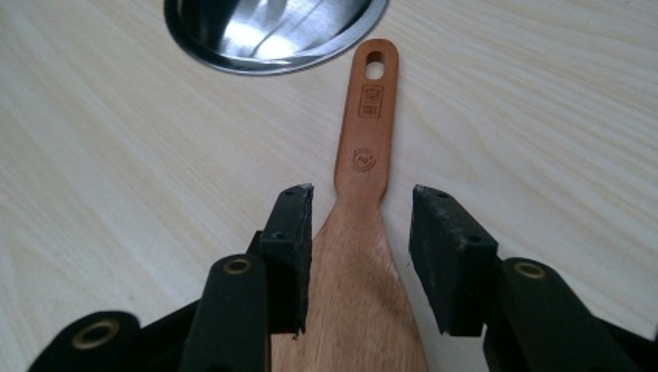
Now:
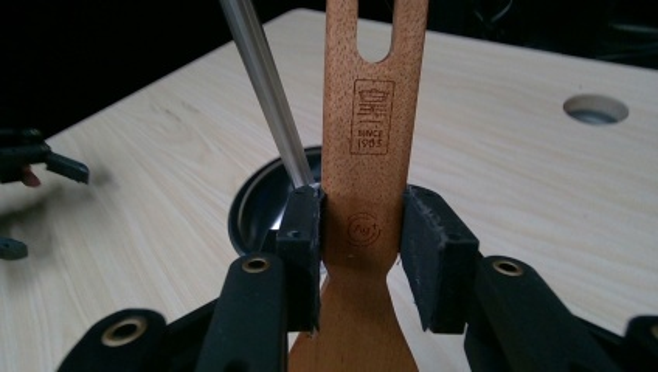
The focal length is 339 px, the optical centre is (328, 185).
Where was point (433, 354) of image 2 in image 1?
[447, 154]
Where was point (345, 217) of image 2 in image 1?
moved
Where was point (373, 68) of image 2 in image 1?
moved
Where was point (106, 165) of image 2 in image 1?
out of view
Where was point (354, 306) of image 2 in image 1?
moved
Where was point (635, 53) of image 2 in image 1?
out of view
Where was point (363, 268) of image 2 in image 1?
moved
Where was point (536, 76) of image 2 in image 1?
out of view
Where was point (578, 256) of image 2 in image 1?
[618, 45]
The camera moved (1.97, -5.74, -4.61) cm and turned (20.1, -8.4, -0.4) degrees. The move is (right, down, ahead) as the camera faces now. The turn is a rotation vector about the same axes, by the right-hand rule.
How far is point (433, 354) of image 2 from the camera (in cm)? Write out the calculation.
Match in image 1: (447, 154)
Lens distortion: small
With the camera's turn undone = (447, 154) rotated by (-20.1, 8.4, 0.4) degrees = (511, 278)
Parallax in x = 511 - 433 = 78 px
Pixels from centre = 511 - 328 = 183 px
Depth = (focal length × move right - pixels from centre × move ahead) / parallax = (339 × 1.97 - 183 × (-4.61)) / 78 = (667.83 - (-843.63)) / 78 = 1511.46 / 78 = 19.4 cm
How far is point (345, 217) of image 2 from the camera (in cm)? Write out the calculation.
Match in image 1: it moved, so can't triangulate
Depth by eye ≈ 9.8 cm
